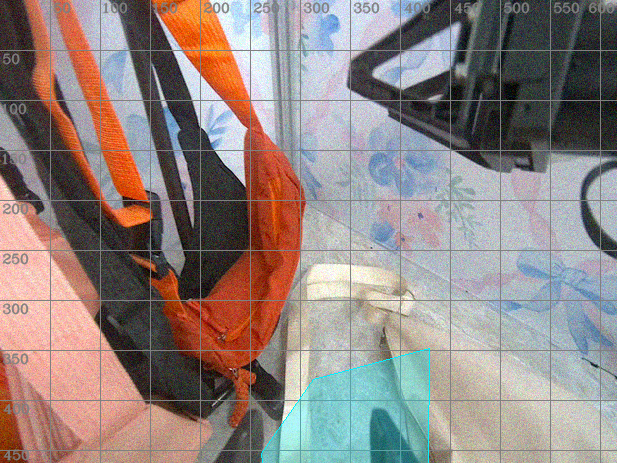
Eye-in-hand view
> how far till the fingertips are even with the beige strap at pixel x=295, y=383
21.0 centimetres
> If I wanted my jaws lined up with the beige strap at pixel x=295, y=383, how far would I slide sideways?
2.7 centimetres to the left
